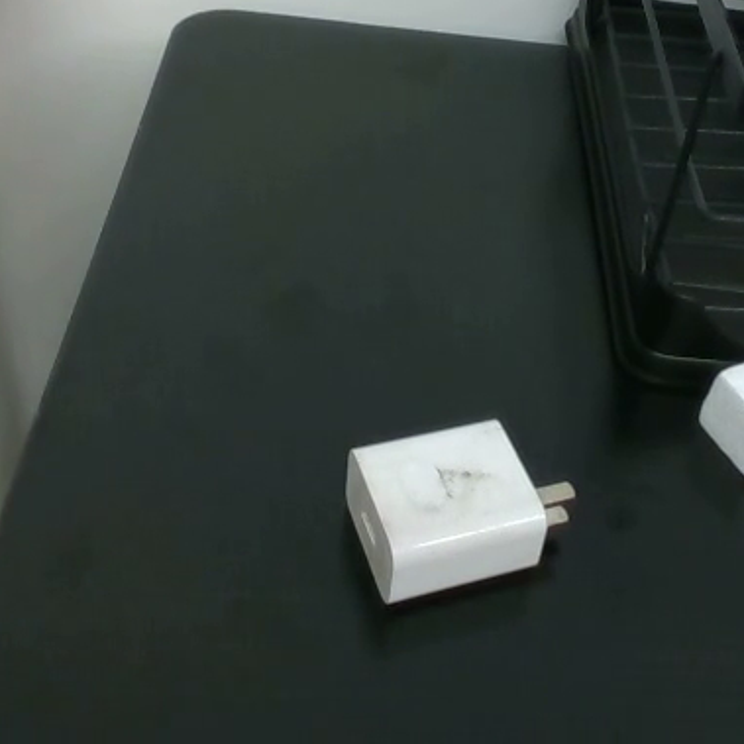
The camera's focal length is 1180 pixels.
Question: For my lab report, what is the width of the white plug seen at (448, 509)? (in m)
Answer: approx. 0.058 m

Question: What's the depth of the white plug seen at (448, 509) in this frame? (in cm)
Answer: approx. 37.0 cm

